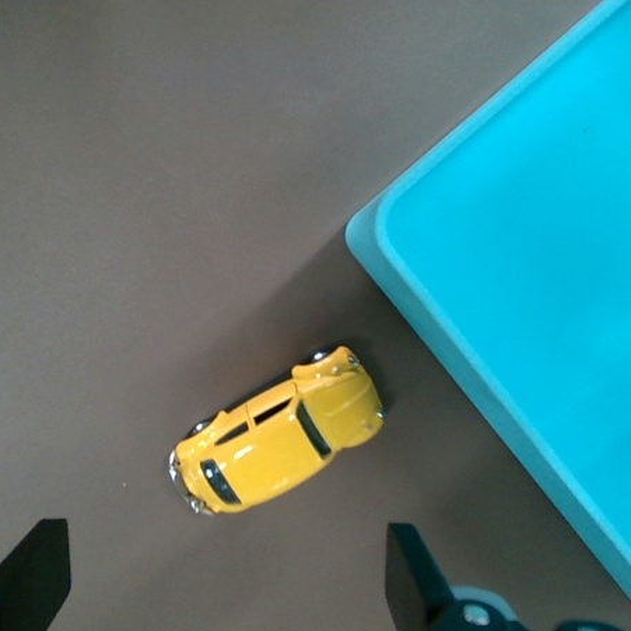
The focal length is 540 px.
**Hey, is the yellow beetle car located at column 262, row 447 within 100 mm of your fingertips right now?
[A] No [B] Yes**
B

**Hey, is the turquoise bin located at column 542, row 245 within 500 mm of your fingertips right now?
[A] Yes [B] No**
A

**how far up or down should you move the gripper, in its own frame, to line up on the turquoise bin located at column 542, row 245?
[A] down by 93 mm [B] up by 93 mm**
B

